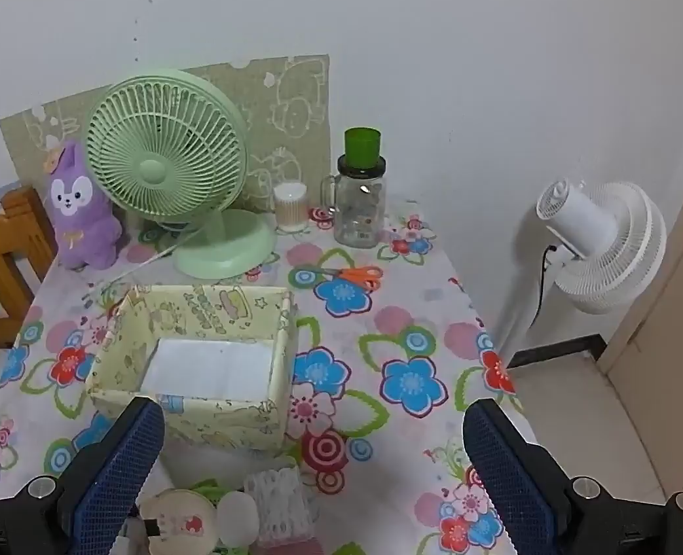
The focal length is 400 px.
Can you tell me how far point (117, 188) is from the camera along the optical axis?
44.7 cm

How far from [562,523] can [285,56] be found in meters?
0.654

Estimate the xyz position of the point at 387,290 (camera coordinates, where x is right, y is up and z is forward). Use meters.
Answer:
(0.067, -0.019, 0.580)

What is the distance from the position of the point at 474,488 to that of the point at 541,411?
3.421 ft

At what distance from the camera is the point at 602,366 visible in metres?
1.278

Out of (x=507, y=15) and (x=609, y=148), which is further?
(x=609, y=148)

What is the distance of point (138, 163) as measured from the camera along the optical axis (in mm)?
414

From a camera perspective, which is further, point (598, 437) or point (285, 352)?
point (598, 437)

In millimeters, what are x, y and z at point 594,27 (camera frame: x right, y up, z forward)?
(516, 502, 572)

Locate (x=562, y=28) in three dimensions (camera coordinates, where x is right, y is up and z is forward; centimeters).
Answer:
(43.0, 47.5, 57.6)

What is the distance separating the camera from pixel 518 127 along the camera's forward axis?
0.713 metres

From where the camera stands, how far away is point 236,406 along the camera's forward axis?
0.330 meters

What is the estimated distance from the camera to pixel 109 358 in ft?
1.227

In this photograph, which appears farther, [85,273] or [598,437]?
[598,437]

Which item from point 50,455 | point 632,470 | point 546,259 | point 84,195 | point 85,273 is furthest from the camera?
point 632,470

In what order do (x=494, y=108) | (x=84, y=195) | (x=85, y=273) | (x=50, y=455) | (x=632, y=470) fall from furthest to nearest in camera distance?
1. (x=632, y=470)
2. (x=494, y=108)
3. (x=85, y=273)
4. (x=84, y=195)
5. (x=50, y=455)

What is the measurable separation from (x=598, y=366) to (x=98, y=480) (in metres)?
1.650

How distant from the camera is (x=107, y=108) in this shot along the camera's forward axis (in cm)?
37.8

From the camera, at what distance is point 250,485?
360 mm

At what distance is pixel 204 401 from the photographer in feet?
1.081

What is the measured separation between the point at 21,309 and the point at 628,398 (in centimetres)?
189.4

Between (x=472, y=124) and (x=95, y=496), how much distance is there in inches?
30.60

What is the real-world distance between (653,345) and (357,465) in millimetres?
1228
